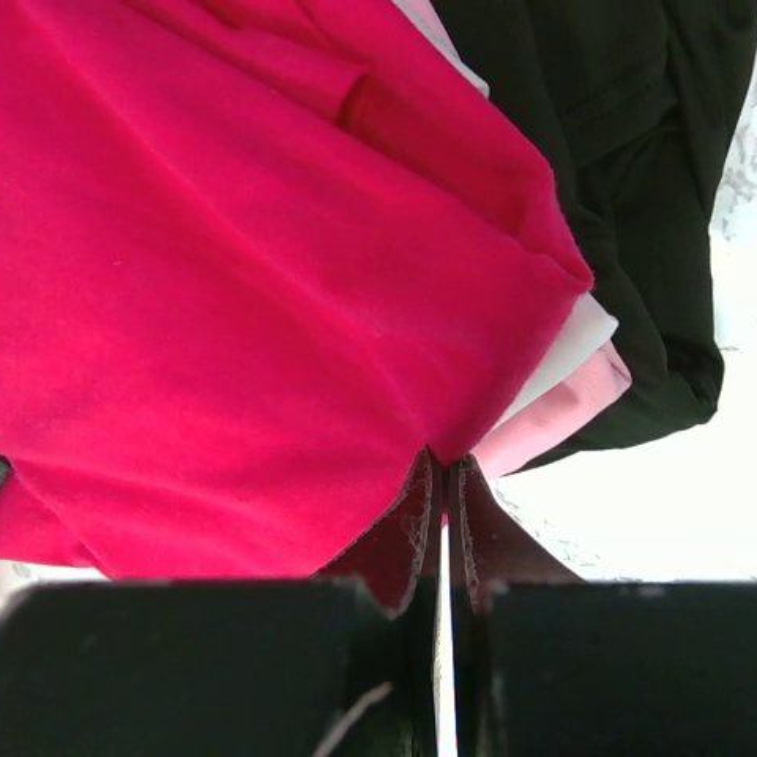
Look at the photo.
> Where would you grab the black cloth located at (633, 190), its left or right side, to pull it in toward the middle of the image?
left
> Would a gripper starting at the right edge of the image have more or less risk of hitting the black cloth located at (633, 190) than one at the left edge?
more
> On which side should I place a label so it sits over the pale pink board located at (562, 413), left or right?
right
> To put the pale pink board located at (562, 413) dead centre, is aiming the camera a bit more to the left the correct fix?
no
